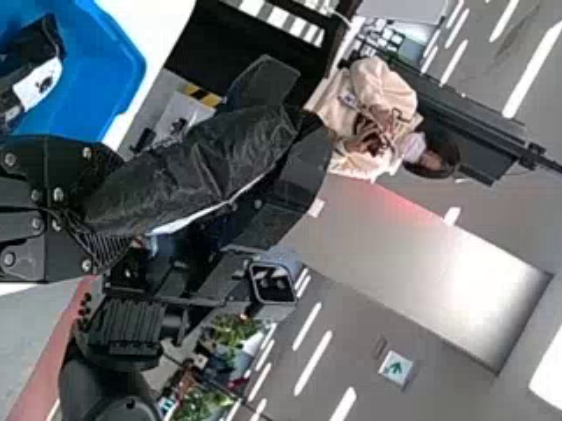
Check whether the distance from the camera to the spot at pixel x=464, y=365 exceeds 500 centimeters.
no

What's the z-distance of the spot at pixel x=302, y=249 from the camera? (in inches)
roughly 100.2 inches

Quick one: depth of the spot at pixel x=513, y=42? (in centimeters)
roughly 550.4 centimeters

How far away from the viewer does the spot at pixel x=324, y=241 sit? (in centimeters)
roughly 253.2 centimeters

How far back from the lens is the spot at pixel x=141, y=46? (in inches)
roughly 23.0 inches

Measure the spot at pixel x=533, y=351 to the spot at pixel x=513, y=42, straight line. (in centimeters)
roughly 489.9 centimeters

